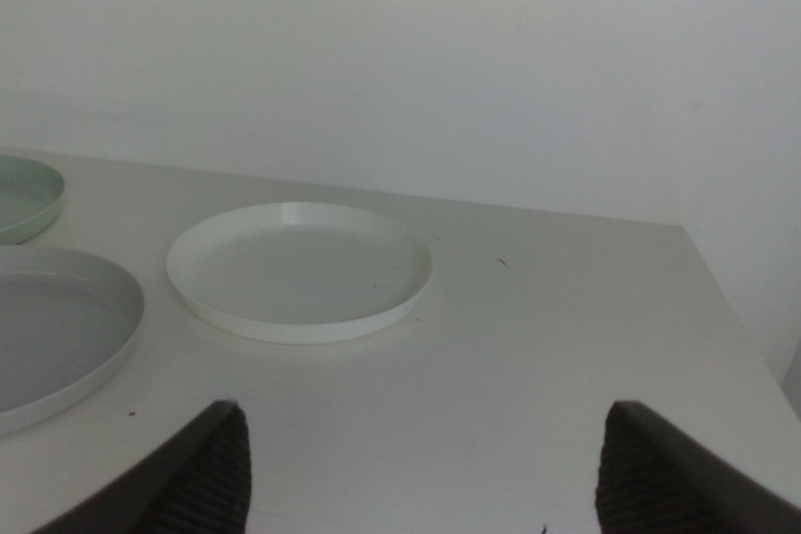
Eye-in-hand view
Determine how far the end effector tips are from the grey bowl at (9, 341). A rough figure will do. 363 millimeters.
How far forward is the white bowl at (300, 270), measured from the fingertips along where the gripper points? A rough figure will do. 363 millimeters.
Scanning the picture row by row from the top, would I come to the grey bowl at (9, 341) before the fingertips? Yes.
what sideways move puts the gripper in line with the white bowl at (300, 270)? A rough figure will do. Left 78 millimeters.
